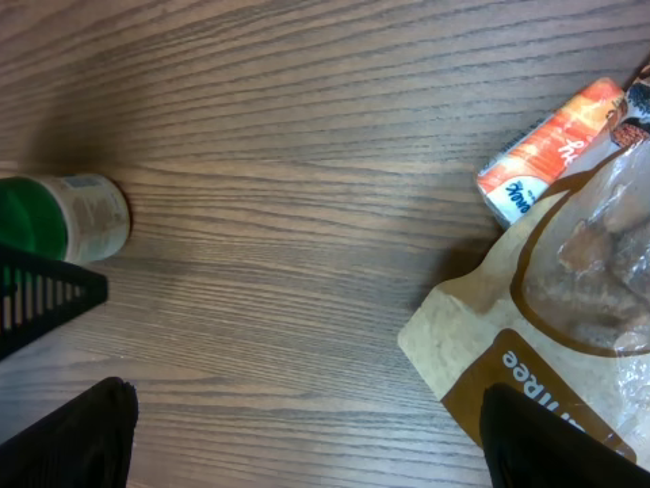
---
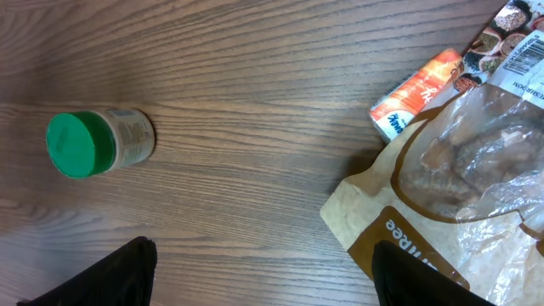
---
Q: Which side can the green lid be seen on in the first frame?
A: left
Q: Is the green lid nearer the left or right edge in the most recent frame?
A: left
